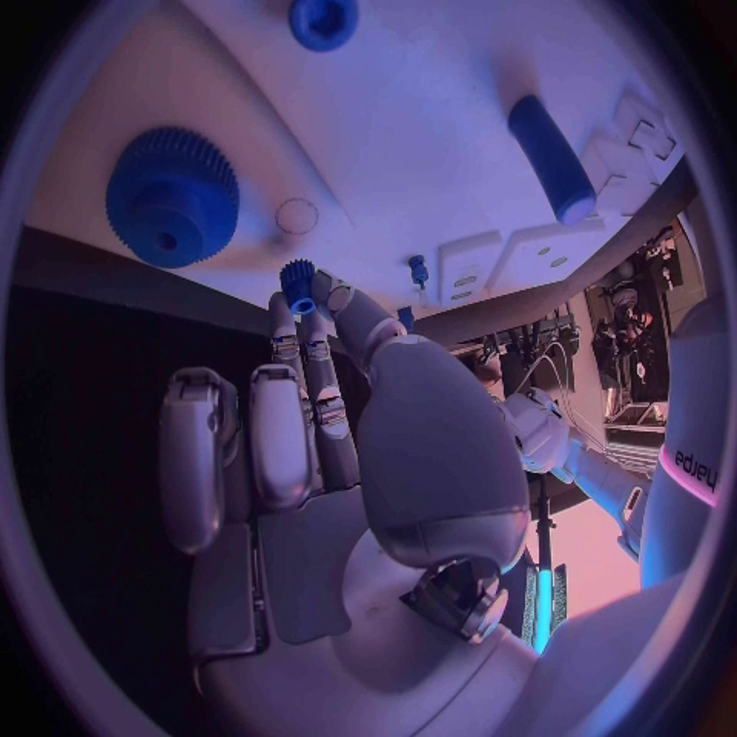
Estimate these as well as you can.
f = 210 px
[request] Estimate the camera's range to the spot at [254, 234]. Use inches. Reply in plain English.
[reply] The camera's distance to the spot at [254, 234] comes out to 3.7 inches.
[request] What's the z-distance of the spot at [418, 200] from the camera? Use inches. Reply in plain English.
[reply] The estimated depth of the spot at [418, 200] from the camera is 3.6 inches.
[request] How far back from the lens is the spot at [532, 353]? Use inches. Reply in plain English.
[reply] From the look of it, the spot at [532, 353] is 26.4 inches from the camera.
[request] Please tell me the depth of the spot at [436, 183] as seen from the camera. Use inches. Reply in plain English.
[reply] The spot at [436, 183] sits 3.2 inches from the camera.
[request] Okay, how far behind the spot at [317, 228] does the spot at [418, 247] sit? Use inches. Reply in plain English.
[reply] With the spot at [317, 228] set to zero depth, the spot at [418, 247] sits at 1.4 inches.
[request] What's the depth of the spot at [446, 243] in this frame? Use inches. Reply in plain English.
[reply] The picture puts the spot at [446, 243] at a depth of 5.5 inches.
